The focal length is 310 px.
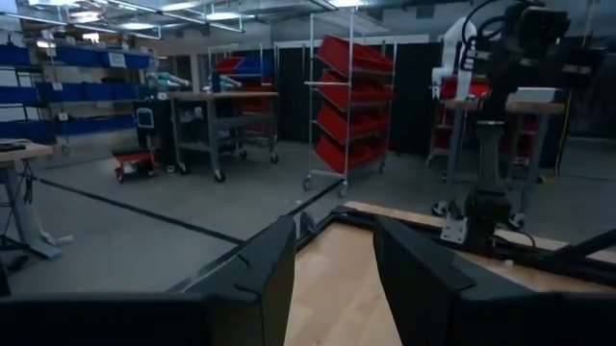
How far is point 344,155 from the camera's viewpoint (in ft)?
10.720

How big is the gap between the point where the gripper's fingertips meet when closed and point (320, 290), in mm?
517

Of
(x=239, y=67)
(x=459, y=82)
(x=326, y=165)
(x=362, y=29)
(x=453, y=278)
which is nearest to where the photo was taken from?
(x=453, y=278)

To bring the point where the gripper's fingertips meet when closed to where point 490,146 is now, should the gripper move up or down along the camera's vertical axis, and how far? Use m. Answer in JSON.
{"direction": "up", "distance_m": 0.089}

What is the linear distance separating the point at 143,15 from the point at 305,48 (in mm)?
3109

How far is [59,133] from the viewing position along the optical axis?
4765 millimetres

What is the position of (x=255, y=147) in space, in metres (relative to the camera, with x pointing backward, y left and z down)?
(-5.406, 0.946, -0.491)

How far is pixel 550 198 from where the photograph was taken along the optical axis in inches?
124.54

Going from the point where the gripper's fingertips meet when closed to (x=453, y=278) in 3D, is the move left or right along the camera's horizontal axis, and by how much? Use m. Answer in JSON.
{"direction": "right", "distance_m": 0.019}

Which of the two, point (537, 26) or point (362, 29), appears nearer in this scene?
point (537, 26)

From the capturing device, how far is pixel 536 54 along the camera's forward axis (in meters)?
0.498

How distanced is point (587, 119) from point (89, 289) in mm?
6279

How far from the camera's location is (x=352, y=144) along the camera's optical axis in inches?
134.97

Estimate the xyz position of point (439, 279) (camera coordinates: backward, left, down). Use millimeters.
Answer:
(-65, -27, 22)

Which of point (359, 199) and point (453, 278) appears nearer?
point (453, 278)

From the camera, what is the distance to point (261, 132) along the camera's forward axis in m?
4.568

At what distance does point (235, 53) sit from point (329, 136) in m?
3.030

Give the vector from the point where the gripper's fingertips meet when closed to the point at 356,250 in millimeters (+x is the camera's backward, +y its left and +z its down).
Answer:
(-627, -100, 157)

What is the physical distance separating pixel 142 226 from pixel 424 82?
3865 millimetres

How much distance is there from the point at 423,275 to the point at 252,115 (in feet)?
13.700

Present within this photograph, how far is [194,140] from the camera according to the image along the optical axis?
13.036ft

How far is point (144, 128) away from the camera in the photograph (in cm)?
383.5

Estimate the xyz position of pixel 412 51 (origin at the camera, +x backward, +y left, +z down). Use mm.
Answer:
(-4330, -1428, -1740)

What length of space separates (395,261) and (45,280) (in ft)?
7.866

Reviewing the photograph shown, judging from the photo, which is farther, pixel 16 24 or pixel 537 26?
pixel 16 24

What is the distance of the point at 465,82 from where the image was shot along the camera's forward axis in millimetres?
2478

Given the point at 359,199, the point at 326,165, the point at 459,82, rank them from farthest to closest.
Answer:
the point at 326,165 → the point at 359,199 → the point at 459,82
